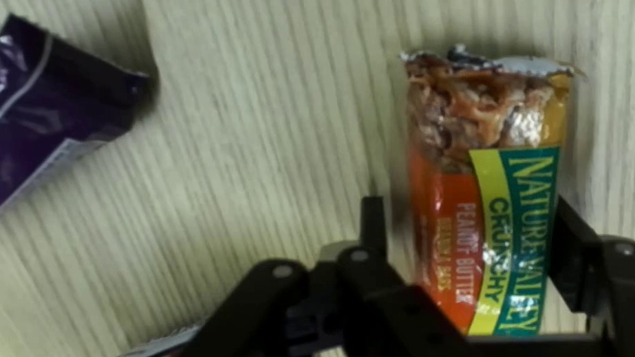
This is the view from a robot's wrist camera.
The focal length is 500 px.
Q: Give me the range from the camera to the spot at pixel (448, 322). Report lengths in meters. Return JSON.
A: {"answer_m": 0.09}
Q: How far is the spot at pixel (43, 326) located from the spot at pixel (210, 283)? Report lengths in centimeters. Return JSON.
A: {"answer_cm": 7}
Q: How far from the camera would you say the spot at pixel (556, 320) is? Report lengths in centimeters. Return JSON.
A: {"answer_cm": 18}
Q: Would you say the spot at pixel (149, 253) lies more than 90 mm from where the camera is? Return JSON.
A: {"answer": true}
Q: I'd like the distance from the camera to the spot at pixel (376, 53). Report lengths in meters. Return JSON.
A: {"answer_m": 0.15}
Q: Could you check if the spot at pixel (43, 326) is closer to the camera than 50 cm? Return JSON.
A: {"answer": true}
